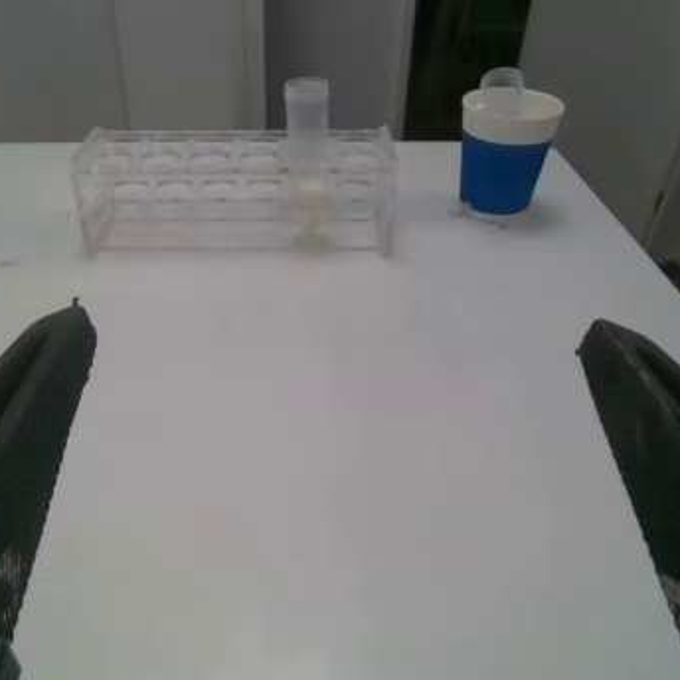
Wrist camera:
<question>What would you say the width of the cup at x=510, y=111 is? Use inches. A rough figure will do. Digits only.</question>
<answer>3</answer>
